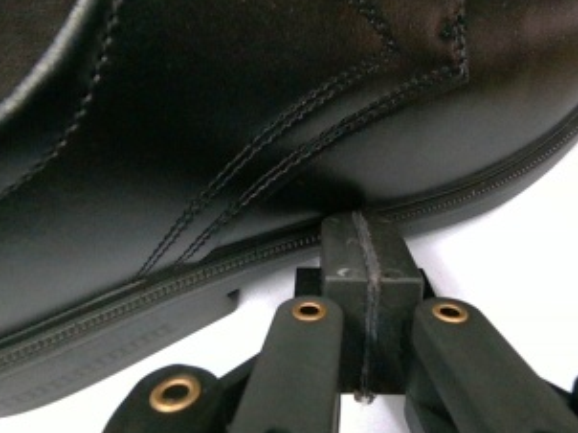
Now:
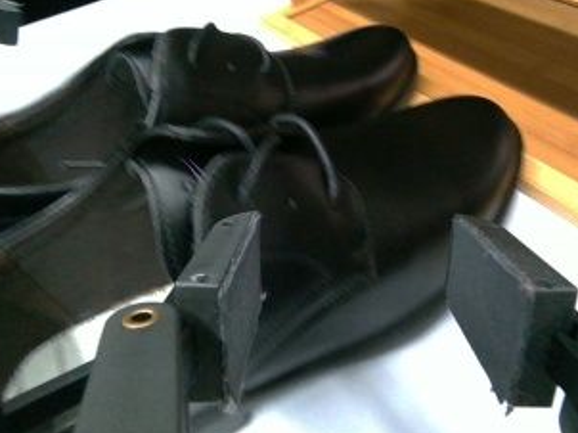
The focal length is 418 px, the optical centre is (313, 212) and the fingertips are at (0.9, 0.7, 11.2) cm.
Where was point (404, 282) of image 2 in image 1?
[503, 108]
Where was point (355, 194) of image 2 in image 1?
out of view
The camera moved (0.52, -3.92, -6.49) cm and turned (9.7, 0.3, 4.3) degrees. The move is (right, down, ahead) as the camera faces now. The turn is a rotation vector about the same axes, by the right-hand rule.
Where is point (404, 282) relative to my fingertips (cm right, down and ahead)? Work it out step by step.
Same point in image 1: (503, 108)
Lens distortion: small
With the camera's turn undone = (503, 108) rotated by (-9.7, -0.3, -4.3) degrees = (489, 168)
Disparity in y = 168 - 282 = -114 px
Pixels from centre = 168 - 212 = -44 px
Depth = (focal length * move down - pixels from centre * move ahead) / disparity = (418 * (-3.92) - (-44) * (-6.49)) / (-114) = (-1638.56 - 285.56) / (-114) = -1924.12 / (-114) = 16.9 cm
Right of the camera = (x - centre x) * depth / focal length = (404 - 313) * 16.9 / 418 = 3.7 cm
Down from the camera = (y - centre y) * depth / focal length = (282 - 212) * 16.9 / 418 = 2.8 cm
Offset = (right, down, depth) - fingertips = (3.7, 2.8, 16.9) - (0.9, 0.7, 11.2) = (2.8, 2.1, 5.7) cm
Between the fingers? no
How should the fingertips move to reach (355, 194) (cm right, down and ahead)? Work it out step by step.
Same point in image 1: out of view, so can't triangulate
Depth by eye ≈ 17.2 cm
Right of the camera = (x - centre x) * depth / focal length = (355 - 313) * 17.2 / 418 = 1.7 cm
Down from the camera = (y - centre y) * depth / focal length = (194 - 212) * 17.2 / 418 = -0.7 cm
Offset = (right, down, depth) - fingertips = (1.7, -0.7, 17.2) - (0.9, 0.7, 11.2) = (0.8, -1.4, 6.0) cm
Between the fingers? no
